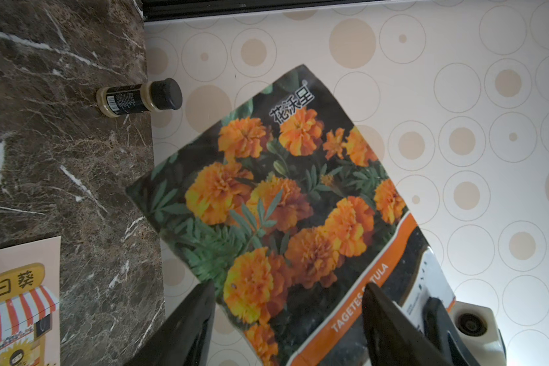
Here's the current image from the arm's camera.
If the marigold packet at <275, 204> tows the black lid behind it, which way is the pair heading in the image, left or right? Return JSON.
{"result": "right"}
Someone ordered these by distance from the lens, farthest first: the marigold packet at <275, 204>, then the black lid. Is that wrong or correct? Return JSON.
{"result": "wrong"}
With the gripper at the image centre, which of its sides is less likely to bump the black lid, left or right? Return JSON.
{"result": "right"}
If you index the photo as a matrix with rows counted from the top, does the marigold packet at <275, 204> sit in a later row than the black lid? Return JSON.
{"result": "yes"}
